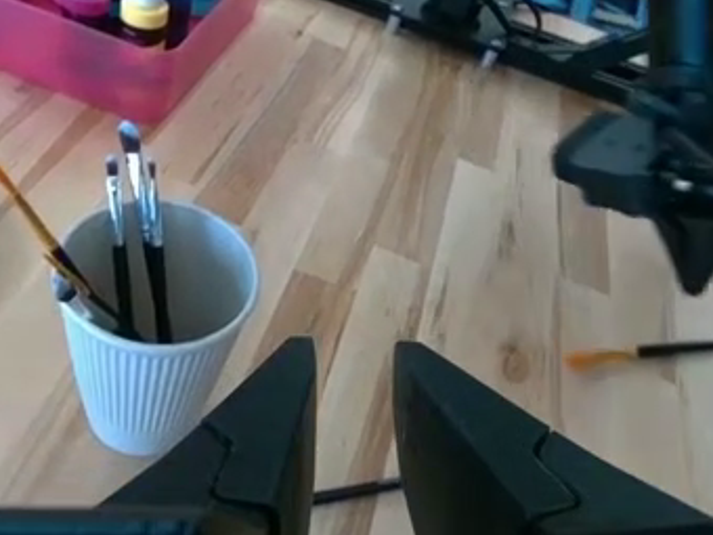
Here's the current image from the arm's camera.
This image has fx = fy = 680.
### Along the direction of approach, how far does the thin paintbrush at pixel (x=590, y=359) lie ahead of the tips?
Approximately 30.1 centimetres

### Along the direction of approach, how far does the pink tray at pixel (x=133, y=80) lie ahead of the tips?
Approximately 40.8 centimetres

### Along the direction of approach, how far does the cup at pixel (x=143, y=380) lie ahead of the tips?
Approximately 14.0 centimetres

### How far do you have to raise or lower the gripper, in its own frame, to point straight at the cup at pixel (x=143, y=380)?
8.0 centimetres down

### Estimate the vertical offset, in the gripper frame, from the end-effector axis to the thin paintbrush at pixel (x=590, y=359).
15.6 centimetres down

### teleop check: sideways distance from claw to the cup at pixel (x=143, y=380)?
7.0 centimetres left

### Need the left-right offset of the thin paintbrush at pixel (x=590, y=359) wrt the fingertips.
18.4 centimetres right

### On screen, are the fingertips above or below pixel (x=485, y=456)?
Above

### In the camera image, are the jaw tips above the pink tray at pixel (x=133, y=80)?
No

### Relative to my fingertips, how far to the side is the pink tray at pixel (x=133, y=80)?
12.7 centimetres left

